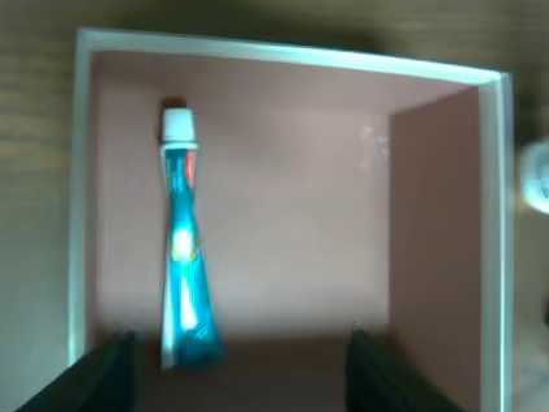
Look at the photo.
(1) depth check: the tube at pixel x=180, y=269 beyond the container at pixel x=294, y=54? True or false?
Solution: true
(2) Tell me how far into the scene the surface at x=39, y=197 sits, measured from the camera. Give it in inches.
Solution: about 9.0 in
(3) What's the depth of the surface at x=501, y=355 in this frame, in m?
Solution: about 0.214 m
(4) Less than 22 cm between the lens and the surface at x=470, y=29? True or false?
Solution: false
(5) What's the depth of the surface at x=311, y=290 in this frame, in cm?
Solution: about 28.2 cm
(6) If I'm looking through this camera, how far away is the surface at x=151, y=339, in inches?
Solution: about 9.7 in
